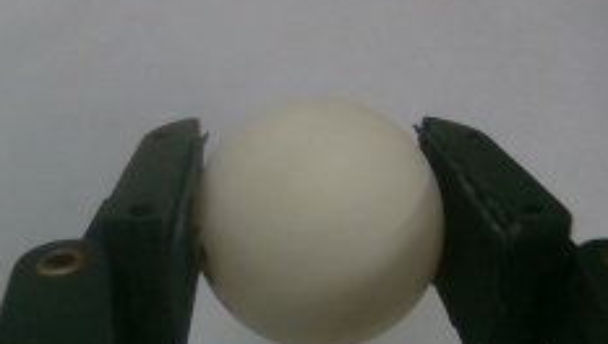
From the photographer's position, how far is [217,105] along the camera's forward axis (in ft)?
0.77

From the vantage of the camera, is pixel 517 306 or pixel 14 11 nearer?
pixel 517 306

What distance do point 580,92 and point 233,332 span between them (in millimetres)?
218

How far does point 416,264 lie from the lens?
0.279 ft

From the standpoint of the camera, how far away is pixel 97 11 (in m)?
0.24

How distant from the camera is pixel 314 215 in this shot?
8.0 cm

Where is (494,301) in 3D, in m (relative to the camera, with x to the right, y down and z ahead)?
(0.024, 0.016, 0.076)

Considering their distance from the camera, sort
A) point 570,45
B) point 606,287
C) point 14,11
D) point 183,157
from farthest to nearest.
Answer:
point 570,45 → point 14,11 → point 183,157 → point 606,287

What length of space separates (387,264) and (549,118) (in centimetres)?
23.2

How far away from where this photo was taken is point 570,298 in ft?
0.24

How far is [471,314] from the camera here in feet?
0.27

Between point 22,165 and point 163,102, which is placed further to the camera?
point 163,102

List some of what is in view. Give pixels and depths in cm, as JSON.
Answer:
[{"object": "small white ball", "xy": [317, 220], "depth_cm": 8.0}]

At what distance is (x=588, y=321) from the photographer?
0.220ft

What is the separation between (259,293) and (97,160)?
0.15 meters

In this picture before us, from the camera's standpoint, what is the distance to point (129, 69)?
0.23 metres

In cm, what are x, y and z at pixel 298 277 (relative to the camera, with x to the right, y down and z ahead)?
(-0.1, 1.5, 8.1)
